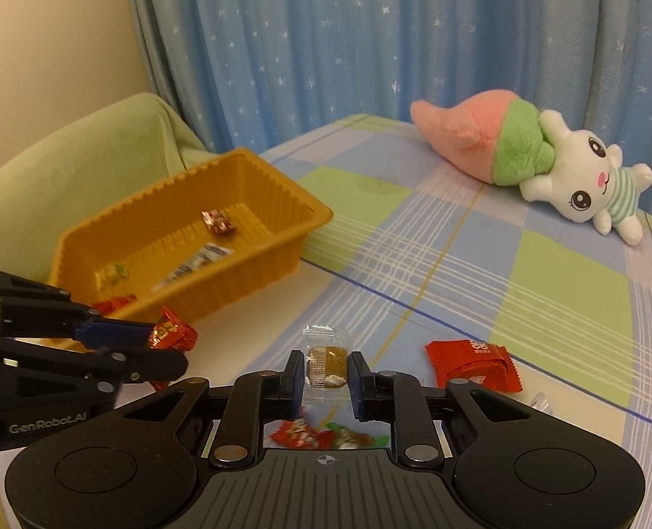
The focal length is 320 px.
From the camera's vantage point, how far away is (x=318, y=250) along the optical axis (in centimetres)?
33.4

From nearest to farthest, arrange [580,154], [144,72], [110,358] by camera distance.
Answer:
[110,358], [580,154], [144,72]

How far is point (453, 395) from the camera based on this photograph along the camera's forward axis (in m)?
0.078

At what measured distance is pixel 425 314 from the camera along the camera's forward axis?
0.857 feet

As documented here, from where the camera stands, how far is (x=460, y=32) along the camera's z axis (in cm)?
47.2

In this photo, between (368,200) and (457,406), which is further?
(368,200)

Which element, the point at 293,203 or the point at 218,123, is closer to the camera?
the point at 293,203

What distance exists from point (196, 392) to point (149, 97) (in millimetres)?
1344

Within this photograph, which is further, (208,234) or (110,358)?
(208,234)

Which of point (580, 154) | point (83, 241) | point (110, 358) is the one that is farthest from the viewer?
point (83, 241)

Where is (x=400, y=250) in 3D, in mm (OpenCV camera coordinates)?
(75, -14, 321)

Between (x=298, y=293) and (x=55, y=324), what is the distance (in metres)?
0.205

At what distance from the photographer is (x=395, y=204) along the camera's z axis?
1.259ft

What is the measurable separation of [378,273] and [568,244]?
239 millimetres

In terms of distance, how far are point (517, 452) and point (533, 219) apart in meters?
0.378

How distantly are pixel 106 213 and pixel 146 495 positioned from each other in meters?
0.391

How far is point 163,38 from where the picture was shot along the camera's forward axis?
91.8cm

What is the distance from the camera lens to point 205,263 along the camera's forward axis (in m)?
0.300

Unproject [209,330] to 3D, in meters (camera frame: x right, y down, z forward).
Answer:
(-0.102, 0.057, 0.270)

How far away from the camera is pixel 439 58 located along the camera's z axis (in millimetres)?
533

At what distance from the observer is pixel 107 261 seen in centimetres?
34.8

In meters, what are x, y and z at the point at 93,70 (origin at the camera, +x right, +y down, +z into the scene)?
(-0.973, -0.837, 0.925)

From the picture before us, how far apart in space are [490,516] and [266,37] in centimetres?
96.1
